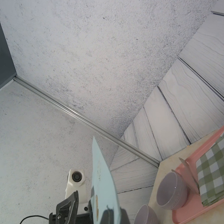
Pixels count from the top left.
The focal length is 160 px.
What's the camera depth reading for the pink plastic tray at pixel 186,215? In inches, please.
17.0
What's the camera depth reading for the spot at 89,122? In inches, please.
35.6
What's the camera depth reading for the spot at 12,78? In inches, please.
37.9
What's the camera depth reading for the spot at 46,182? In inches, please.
27.7
